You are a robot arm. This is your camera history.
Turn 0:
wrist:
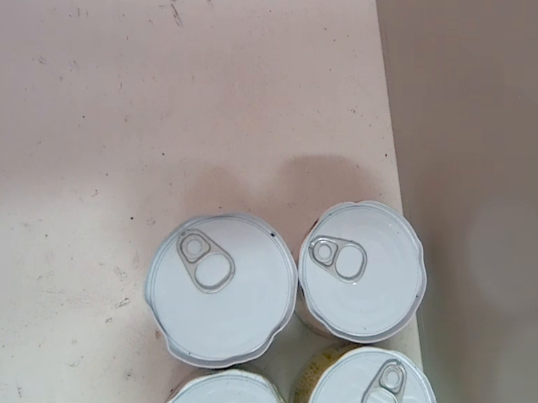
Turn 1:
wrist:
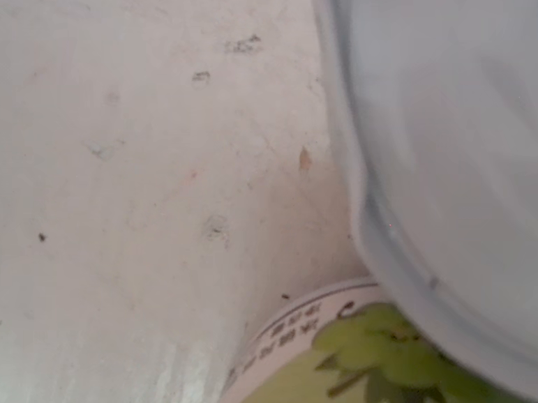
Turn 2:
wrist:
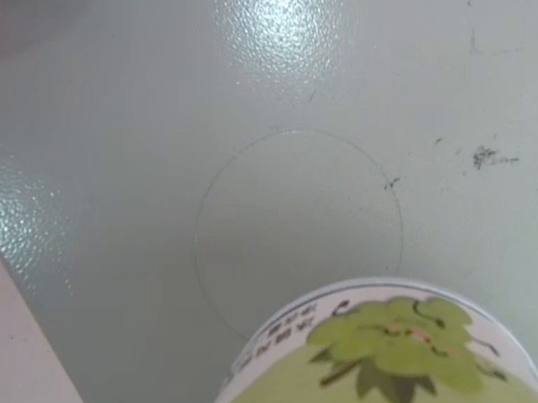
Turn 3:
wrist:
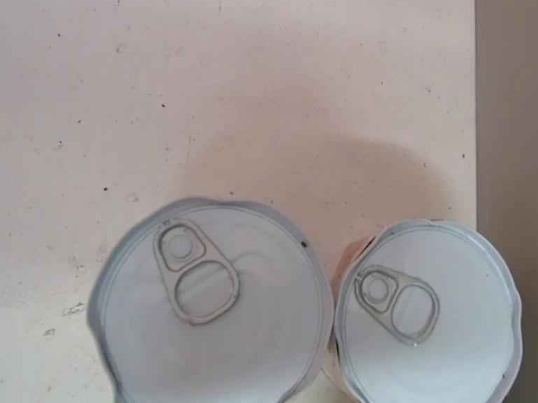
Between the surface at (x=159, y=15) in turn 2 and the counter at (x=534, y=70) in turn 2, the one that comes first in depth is the counter at (x=534, y=70) in turn 2.
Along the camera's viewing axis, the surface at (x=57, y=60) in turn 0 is 0.335 m out.
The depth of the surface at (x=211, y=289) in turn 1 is 0.112 m.
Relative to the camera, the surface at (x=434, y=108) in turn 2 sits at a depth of 0.135 m.
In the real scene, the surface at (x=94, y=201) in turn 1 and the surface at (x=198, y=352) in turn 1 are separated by 0.039 m, point to point.
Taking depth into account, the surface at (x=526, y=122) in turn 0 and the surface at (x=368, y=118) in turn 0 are 0.164 m apart.
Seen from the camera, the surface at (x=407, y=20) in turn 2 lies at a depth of 0.143 m.
